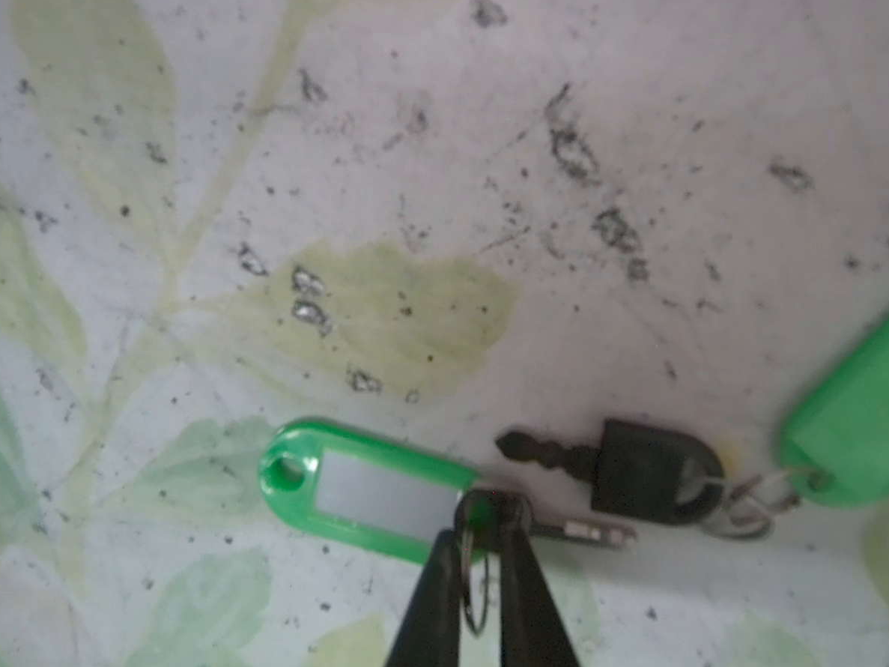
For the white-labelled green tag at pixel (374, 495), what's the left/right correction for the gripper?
Maybe 2.2 centimetres to the left.
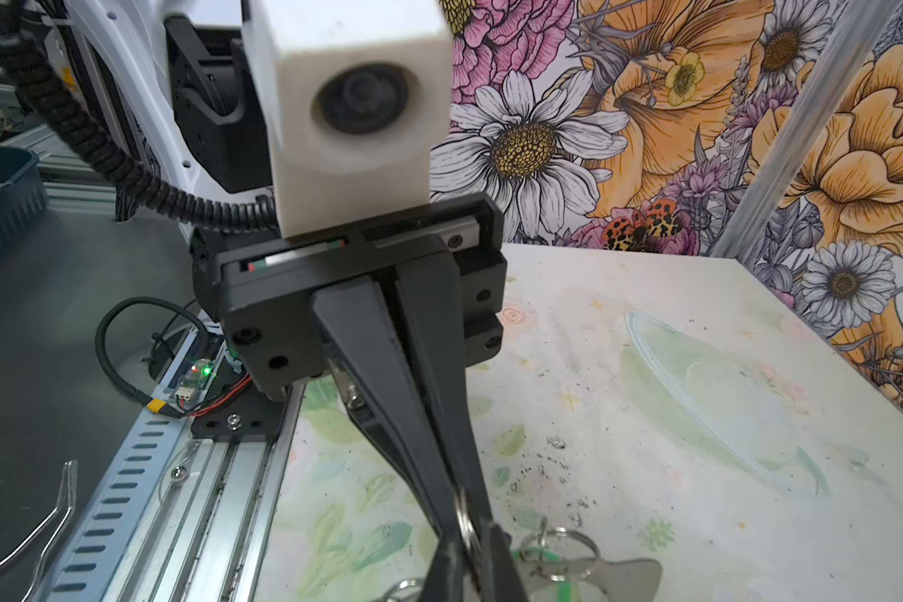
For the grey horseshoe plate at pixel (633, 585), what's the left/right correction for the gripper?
Maybe 12.1 centimetres to the right.
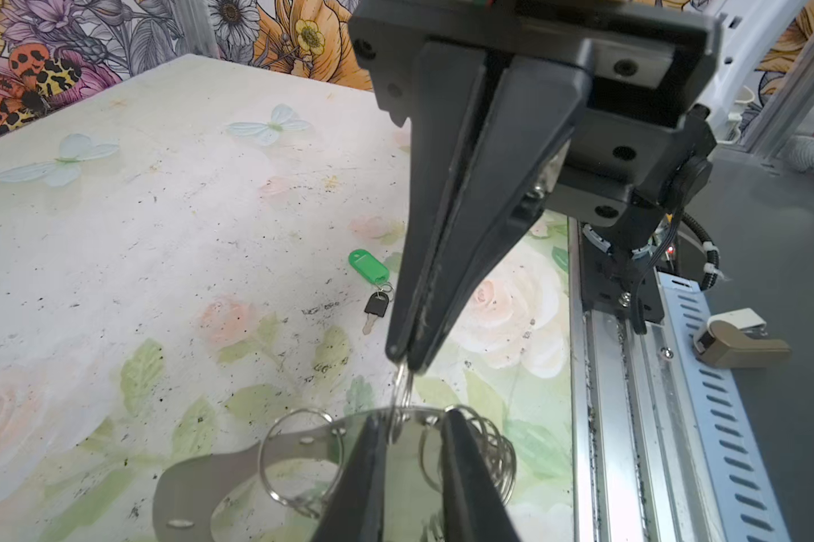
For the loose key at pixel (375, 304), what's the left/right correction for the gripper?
Maybe 3.8 centimetres to the left.
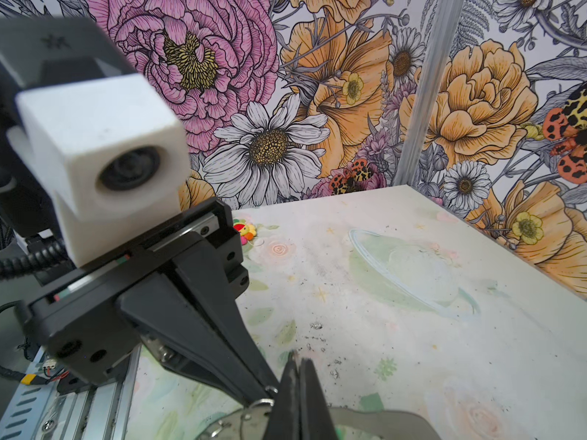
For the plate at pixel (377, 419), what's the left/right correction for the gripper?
Maybe 8.8 centimetres to the right.
